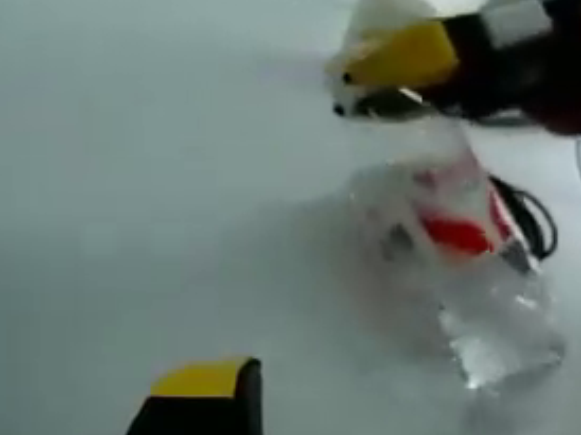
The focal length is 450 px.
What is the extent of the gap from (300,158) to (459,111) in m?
0.108

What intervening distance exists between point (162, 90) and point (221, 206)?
0.360 feet

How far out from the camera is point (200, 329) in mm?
195

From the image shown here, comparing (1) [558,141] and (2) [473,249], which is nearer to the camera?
(2) [473,249]

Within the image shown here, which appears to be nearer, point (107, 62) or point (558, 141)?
point (107, 62)

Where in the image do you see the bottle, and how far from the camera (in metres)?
(456, 253), 0.187 metres

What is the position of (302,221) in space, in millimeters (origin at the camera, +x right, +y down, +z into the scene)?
(7, 2, 256)

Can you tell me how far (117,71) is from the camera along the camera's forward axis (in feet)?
0.982

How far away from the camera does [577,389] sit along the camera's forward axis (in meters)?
0.211

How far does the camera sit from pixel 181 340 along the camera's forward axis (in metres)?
0.189

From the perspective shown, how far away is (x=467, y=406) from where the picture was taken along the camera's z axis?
0.641ft

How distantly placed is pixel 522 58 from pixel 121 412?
0.235 m

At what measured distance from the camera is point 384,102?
225 millimetres

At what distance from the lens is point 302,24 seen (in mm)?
439

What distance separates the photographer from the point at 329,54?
41.0 centimetres

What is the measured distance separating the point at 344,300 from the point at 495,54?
5.52 inches

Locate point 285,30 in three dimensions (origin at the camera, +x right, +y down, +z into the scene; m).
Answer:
(-0.014, -0.177, 0.416)

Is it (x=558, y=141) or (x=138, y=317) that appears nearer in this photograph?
(x=138, y=317)
